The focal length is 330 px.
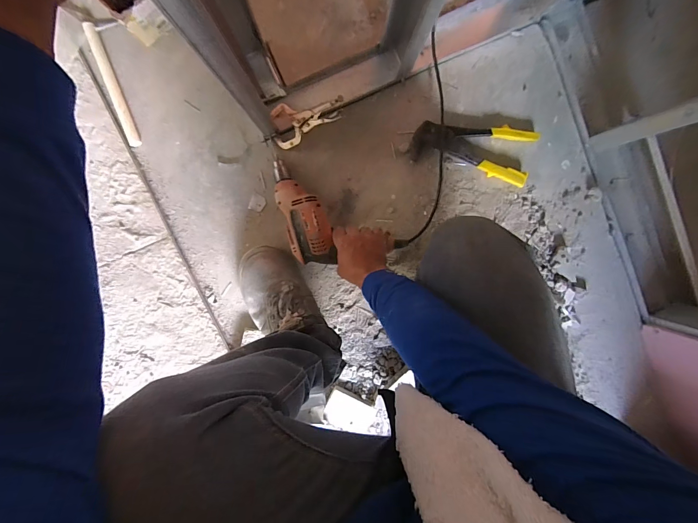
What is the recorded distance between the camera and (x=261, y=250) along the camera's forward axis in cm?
64.6

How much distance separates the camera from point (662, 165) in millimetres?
628

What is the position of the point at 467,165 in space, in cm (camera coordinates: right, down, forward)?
(24.3, -19.8, 67.1)

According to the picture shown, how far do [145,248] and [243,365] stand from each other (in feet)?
1.496

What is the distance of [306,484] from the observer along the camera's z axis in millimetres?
260

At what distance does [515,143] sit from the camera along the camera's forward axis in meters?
0.666

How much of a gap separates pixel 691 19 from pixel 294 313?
0.955 m

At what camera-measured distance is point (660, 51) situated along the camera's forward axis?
0.658 m

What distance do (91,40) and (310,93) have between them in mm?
420

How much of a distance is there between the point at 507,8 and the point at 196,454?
2.921 feet

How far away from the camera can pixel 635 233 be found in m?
0.715

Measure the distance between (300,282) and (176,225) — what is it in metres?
0.281

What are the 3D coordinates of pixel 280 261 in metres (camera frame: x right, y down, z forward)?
(-0.135, 0.000, 0.643)

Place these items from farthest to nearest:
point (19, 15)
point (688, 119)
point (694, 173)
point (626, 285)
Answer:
1. point (694, 173)
2. point (626, 285)
3. point (688, 119)
4. point (19, 15)

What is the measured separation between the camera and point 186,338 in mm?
671

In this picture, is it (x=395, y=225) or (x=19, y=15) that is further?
(x=395, y=225)

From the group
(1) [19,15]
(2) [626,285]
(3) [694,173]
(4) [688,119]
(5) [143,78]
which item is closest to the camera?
(1) [19,15]

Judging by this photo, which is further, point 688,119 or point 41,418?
point 688,119

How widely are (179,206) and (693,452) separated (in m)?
1.340

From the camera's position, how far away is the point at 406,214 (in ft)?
2.217

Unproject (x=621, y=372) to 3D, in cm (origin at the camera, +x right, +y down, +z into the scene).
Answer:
(62.2, 25.3, 74.8)

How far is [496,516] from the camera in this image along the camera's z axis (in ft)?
0.629

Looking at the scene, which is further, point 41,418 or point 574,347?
point 574,347
